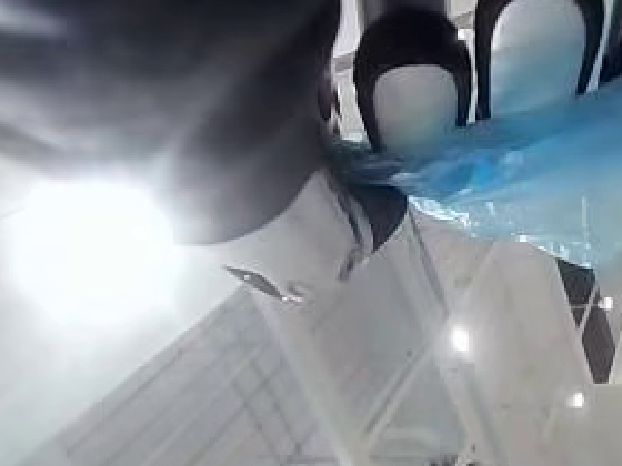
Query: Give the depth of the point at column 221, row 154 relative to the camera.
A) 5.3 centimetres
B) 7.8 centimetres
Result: B
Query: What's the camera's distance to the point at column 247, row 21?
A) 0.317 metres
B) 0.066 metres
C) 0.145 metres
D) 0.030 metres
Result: B
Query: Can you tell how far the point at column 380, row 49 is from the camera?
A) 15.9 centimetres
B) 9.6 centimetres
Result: B
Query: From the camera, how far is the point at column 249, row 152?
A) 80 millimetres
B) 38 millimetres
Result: A
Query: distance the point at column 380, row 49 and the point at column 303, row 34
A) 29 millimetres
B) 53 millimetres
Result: A
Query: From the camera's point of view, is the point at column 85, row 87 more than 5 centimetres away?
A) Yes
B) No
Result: A
